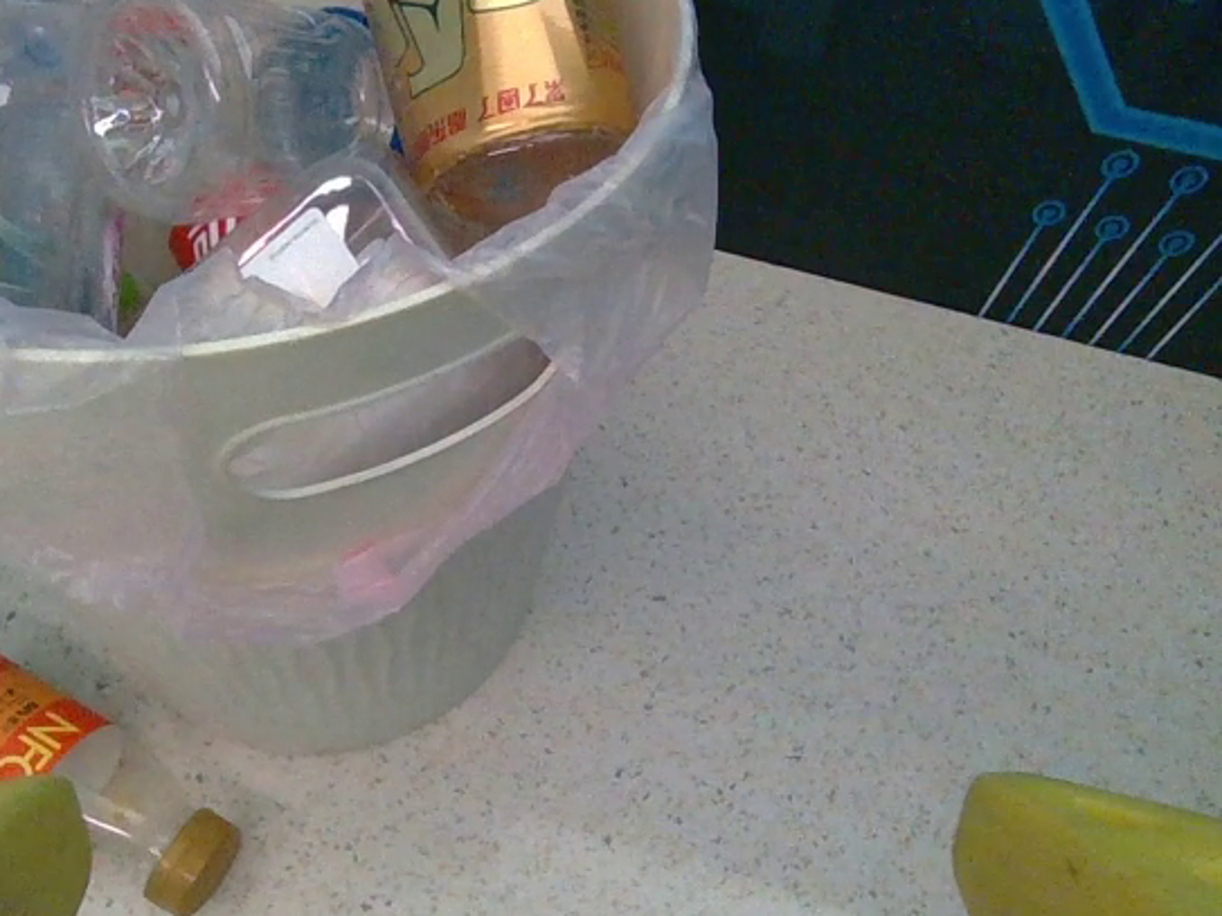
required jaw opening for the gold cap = 4.0 centimeters.
